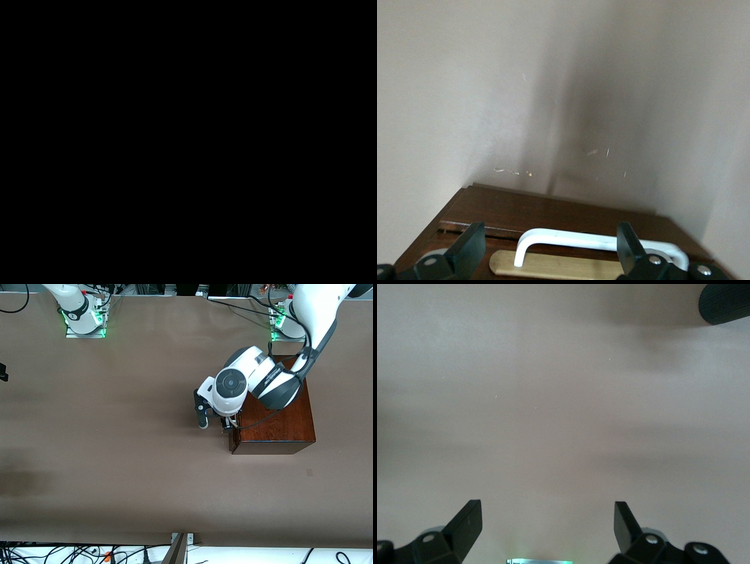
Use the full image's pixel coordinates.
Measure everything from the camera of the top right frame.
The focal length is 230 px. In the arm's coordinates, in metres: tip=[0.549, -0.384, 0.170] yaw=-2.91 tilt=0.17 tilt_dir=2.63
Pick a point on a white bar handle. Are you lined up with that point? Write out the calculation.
White bar handle: pixel (598, 241)
Where the gripper would land: (543, 160)
Gap right in the picture ~ 0.042 m
Gap up in the picture ~ -0.034 m
Picture right, in the arm's axes = (cos(yaw), sin(yaw)) = (cos(-2.91), sin(-2.91)) = (-0.973, -0.230)
Picture up, in the arm's axes = (-sin(yaw), cos(yaw)) = (0.230, -0.973)
Move = gap right * picture right + gap up * picture up = 0.042 * (-0.973, -0.230) + (-0.034) * (0.230, -0.973) = (-0.049, 0.023) m
Target = tip + move = (0.549, -0.384) + (-0.049, 0.023) = (0.500, -0.361) m
Distance to move = sqrt((-0.049)**2 + 0.023**2) = 0.054 m
Lined up (within 0.02 m)? 0.054 >= 0.02, so no
